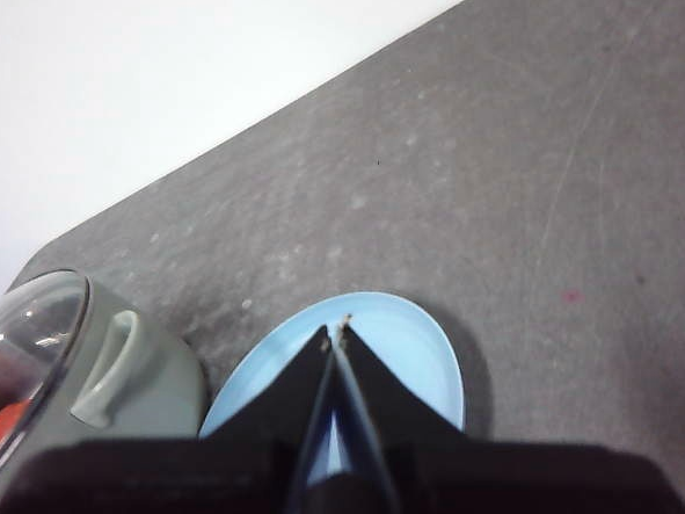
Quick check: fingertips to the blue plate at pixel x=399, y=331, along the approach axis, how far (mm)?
197 mm.
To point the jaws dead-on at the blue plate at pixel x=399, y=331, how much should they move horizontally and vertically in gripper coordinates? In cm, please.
Right 4.5 cm, down 11.8 cm.
